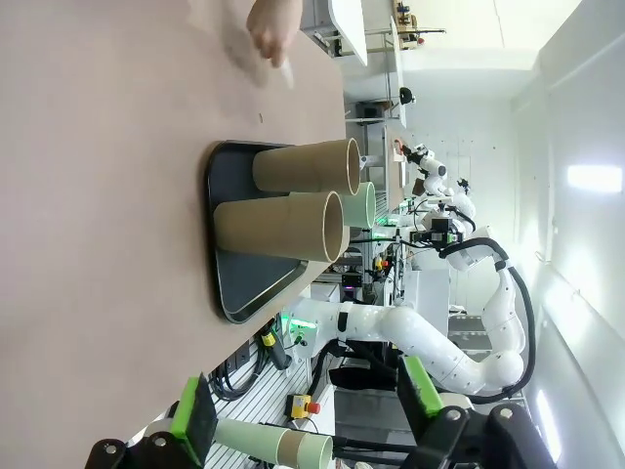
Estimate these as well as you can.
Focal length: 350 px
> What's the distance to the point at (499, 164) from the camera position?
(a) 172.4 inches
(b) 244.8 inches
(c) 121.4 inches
a
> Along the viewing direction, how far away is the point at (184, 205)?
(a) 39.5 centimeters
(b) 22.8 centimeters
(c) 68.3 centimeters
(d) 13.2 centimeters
a
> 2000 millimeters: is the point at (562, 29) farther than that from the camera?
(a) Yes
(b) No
a
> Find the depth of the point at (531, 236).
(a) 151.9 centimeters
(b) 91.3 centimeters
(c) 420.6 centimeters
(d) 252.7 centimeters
c
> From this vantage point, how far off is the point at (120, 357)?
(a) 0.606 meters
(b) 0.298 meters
b
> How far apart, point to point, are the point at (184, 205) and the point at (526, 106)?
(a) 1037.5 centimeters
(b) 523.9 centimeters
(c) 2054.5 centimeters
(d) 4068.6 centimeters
b
